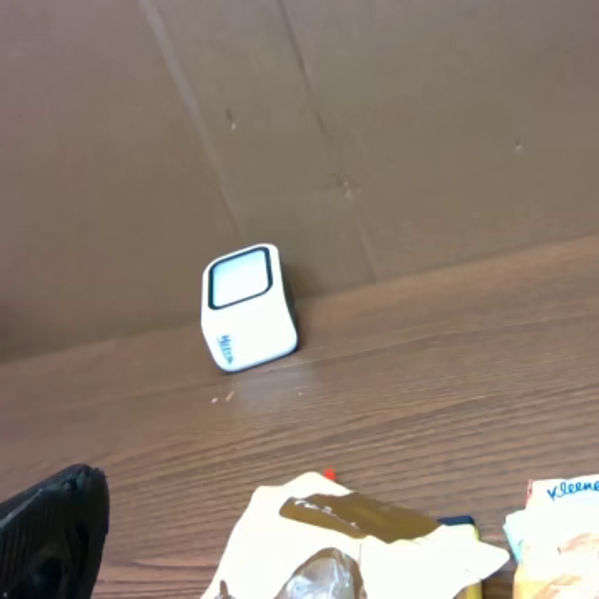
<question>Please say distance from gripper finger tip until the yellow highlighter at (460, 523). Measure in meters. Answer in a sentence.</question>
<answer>The gap from the gripper tips to the yellow highlighter at (460, 523) is around 0.239 meters.</answer>
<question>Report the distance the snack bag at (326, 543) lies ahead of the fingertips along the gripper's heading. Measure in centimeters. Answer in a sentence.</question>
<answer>The axial distance from the jaws to the snack bag at (326, 543) is 11.7 centimeters.</answer>
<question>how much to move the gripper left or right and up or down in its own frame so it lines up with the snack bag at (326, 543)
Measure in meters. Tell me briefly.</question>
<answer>Go 0.022 meters to the left and 0.147 meters down.</answer>
